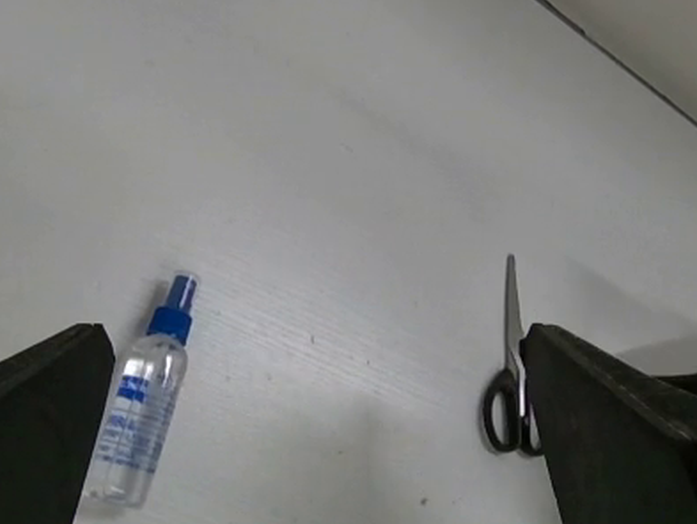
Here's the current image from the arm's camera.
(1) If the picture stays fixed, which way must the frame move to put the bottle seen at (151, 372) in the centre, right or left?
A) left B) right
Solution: A
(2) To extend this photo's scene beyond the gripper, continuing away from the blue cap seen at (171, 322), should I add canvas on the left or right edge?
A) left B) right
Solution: B
